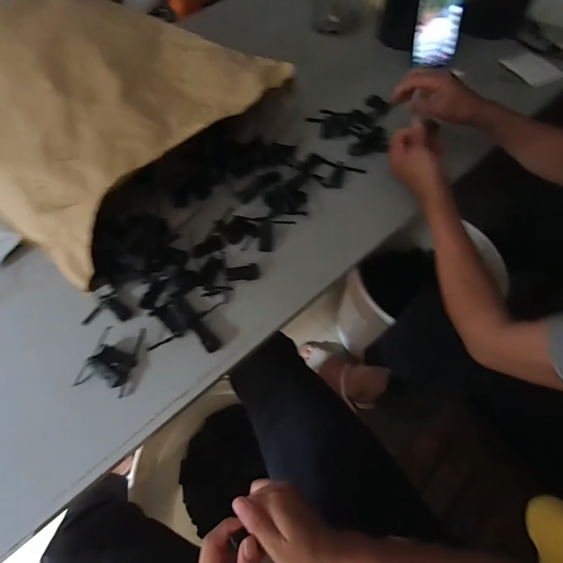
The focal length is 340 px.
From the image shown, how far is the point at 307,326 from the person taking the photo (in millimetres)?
1003

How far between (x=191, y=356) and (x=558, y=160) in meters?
0.627

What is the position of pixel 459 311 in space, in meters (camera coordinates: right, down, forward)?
(0.230, 0.038, 0.463)

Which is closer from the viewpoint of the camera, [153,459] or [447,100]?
[447,100]

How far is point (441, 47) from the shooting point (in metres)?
0.700

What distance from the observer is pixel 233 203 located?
1.806 feet

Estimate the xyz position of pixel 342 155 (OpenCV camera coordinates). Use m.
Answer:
(0.101, -0.214, 0.578)

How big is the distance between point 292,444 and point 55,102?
0.572m

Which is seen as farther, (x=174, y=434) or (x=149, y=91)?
(x=174, y=434)

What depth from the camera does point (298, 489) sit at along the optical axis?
0.472 metres

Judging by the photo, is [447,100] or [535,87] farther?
[535,87]

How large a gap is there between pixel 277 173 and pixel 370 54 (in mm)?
468

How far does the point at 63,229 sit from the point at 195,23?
0.661 m

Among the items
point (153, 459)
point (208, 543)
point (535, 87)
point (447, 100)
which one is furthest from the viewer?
point (535, 87)

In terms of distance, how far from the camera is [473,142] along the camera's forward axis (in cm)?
57.1

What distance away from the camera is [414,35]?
0.678 meters

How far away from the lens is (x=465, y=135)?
0.564 meters

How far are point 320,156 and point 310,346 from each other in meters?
0.568

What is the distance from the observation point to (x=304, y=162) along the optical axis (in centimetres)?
56.7

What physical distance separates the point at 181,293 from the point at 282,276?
0.461 ft

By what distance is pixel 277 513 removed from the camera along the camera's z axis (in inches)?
13.16

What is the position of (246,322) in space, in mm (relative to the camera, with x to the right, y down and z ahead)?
(-47, 52, 443)

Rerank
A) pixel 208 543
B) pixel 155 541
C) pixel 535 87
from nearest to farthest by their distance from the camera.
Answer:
pixel 208 543 < pixel 155 541 < pixel 535 87
